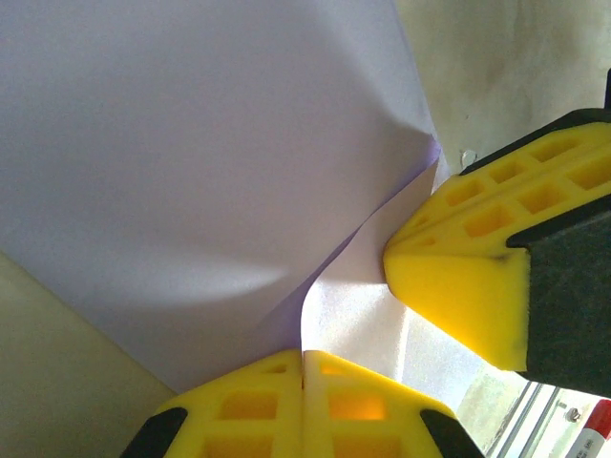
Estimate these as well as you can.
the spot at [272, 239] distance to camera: 8.4 cm
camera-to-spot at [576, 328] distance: 7.6 cm
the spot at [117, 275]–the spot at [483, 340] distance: 7.9 cm
